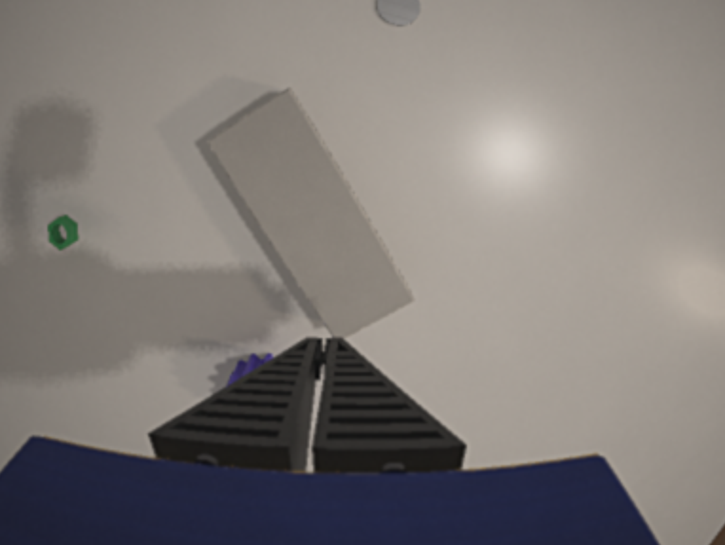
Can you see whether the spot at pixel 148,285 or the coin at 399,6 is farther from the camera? The spot at pixel 148,285
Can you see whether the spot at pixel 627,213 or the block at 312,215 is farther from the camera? The spot at pixel 627,213
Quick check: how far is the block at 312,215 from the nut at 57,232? 14.7 centimeters
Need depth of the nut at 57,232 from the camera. 19.0 centimeters
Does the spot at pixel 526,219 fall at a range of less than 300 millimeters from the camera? Yes
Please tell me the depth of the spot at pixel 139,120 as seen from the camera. 17.8 centimeters
